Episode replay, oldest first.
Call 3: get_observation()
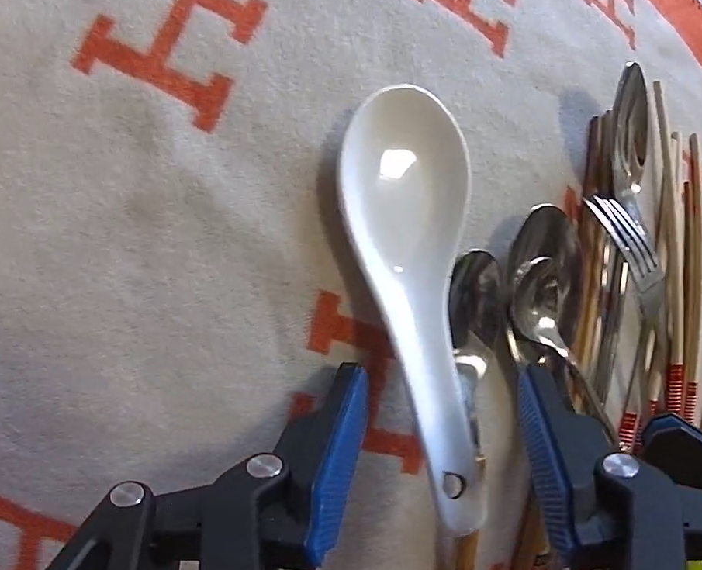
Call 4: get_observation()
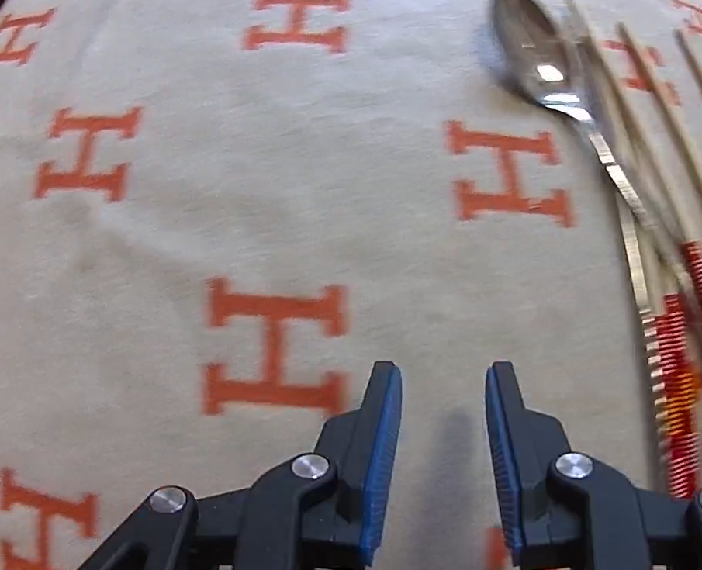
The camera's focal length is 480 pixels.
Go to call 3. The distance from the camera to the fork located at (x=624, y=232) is 6.6 inches.
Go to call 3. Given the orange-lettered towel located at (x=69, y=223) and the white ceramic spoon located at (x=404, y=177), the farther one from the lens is the white ceramic spoon.
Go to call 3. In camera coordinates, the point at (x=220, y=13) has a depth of 4.5 inches.
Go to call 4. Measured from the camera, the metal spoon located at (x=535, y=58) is 7.0 inches away.
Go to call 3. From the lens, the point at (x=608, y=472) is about 2.8 inches away.
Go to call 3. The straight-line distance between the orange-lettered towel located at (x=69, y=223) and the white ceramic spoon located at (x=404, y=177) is 3.7 inches.
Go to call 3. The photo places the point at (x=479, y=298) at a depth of 5.5 inches.
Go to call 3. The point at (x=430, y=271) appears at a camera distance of 5.2 inches.
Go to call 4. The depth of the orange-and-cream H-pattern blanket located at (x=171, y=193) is 6.6 inches.
